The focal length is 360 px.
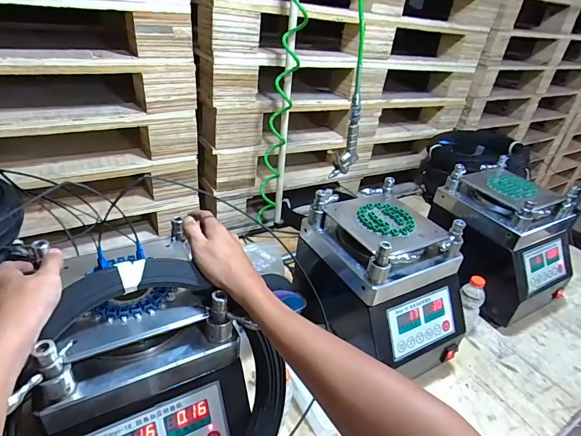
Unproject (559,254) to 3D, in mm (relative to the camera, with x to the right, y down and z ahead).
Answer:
(617, 84, 837)

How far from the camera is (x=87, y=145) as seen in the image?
97.3cm

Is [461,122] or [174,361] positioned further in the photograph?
[461,122]

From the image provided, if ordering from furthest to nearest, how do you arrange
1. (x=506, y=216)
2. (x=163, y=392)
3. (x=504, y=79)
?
1. (x=504, y=79)
2. (x=506, y=216)
3. (x=163, y=392)

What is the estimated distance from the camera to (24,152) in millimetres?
893

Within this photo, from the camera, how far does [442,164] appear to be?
4.091 ft

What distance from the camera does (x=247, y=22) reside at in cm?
85.2

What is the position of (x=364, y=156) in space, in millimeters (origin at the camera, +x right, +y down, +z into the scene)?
(269, -222, 1314)

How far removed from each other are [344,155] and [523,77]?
1.408m

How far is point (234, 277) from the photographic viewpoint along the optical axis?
1.371ft

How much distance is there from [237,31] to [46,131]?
1.558 feet

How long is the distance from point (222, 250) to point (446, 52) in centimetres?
126.1

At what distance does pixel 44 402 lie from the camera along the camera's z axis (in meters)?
0.363

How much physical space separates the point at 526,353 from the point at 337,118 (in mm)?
827

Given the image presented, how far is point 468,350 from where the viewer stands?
78.3 centimetres

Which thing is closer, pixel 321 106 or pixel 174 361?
pixel 174 361

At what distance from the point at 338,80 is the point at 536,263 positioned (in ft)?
2.408

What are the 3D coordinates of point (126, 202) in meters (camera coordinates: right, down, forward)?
(-0.435, -0.040, 0.965)

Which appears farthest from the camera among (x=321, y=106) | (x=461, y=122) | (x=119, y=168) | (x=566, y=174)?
(x=566, y=174)

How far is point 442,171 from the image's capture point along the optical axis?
123.6 centimetres

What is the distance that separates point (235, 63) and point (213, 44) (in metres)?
0.068

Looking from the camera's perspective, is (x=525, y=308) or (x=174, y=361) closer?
(x=174, y=361)

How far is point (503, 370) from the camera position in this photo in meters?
0.747
